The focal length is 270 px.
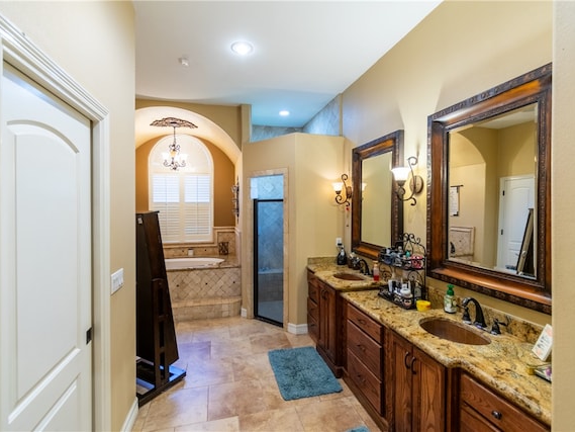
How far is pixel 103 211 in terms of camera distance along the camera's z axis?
1.51 m

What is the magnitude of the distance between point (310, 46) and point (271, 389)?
3.32 metres

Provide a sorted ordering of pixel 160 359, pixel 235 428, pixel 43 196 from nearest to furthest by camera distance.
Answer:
pixel 43 196, pixel 235 428, pixel 160 359

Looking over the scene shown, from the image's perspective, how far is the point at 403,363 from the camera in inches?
68.2

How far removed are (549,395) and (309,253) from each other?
2.64 meters

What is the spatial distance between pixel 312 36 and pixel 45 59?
2.23m

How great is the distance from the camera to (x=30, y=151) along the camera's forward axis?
992 millimetres

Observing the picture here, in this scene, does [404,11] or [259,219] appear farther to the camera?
[259,219]

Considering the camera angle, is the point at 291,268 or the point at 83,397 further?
the point at 291,268

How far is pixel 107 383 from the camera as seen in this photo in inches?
60.8

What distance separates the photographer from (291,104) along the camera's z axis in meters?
4.26

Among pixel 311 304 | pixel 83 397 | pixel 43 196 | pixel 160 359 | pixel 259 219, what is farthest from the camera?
pixel 259 219

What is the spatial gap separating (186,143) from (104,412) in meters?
4.93

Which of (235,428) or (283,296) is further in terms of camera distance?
(283,296)

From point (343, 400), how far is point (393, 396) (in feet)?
2.19

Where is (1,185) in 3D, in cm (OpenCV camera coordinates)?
(-92, -10, 83)

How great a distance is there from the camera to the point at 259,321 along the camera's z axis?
158 inches

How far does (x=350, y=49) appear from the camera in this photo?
9.05 ft

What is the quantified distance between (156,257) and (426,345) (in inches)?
88.4

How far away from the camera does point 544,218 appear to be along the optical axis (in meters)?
1.47

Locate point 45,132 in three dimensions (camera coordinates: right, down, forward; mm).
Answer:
(-1008, -350, 1086)

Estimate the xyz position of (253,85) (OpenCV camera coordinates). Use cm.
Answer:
(-46, -173, 354)

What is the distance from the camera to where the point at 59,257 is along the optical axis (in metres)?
1.17
